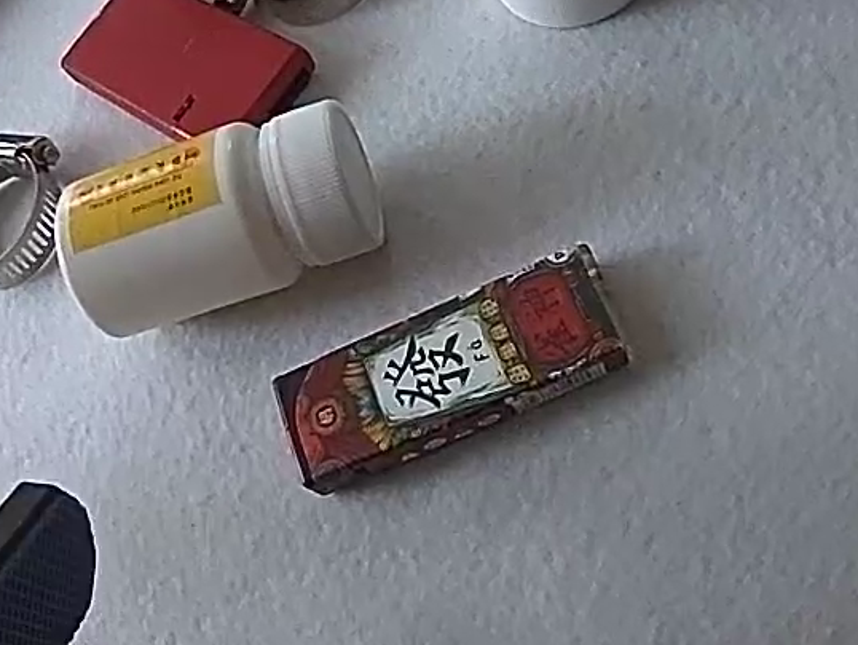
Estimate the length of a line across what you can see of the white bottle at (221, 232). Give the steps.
Real size ≈ 3.3 cm
Edge pixels: (190, 139), (244, 299)
Apparent size = √((244 − 190)² + (299 − 139)²) = 169 px
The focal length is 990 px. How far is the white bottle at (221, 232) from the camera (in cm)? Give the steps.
Depth = focal length × real size ÷ apparent size = 990 × 3.3 ÷ 169 = 19.3 cm
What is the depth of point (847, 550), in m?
0.16
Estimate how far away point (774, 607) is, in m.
0.16
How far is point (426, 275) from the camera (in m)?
0.20
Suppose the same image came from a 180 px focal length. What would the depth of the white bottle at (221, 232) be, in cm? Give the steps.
Depth = focal length × real size ÷ apparent size = 180 × 3.3 ÷ 169 = 3.5 cm
